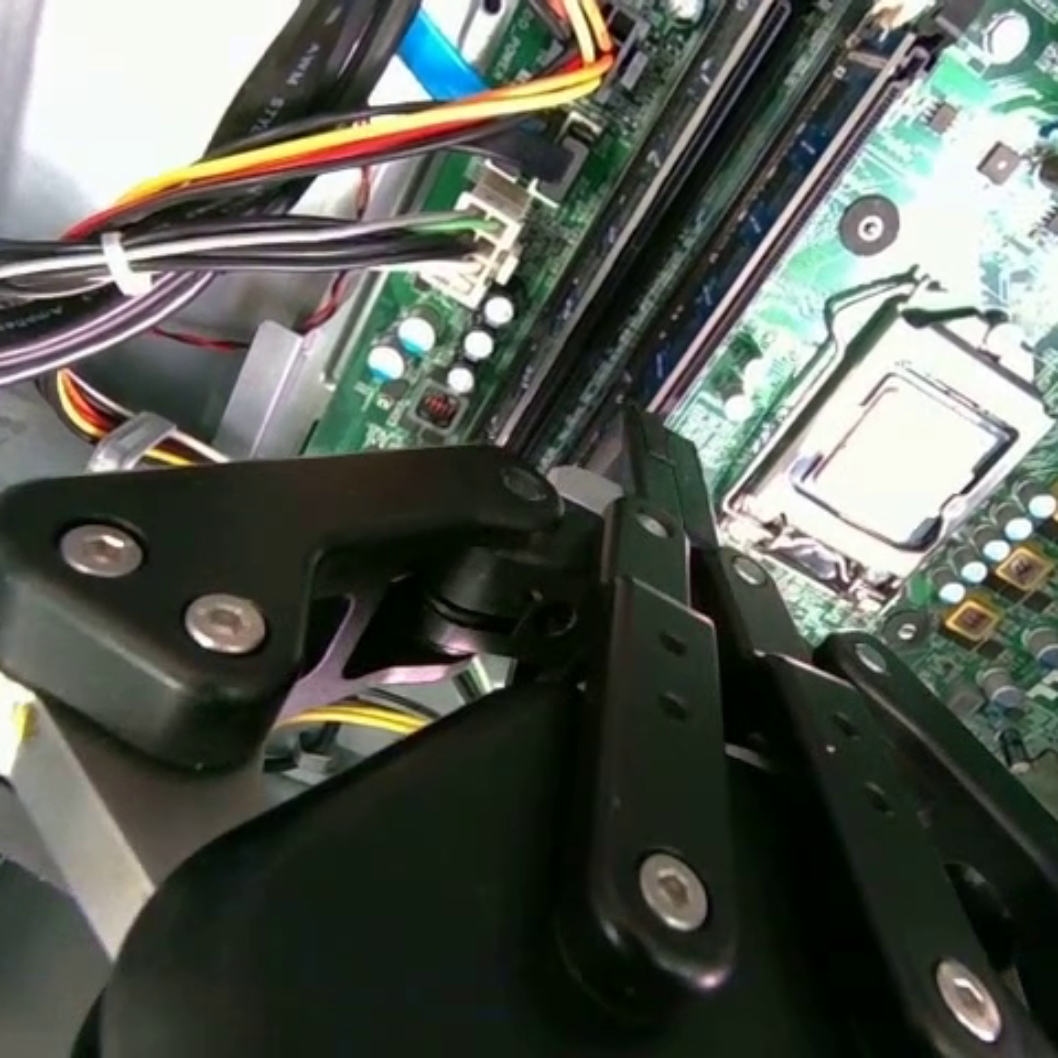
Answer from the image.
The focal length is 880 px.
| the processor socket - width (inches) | 2.6 |
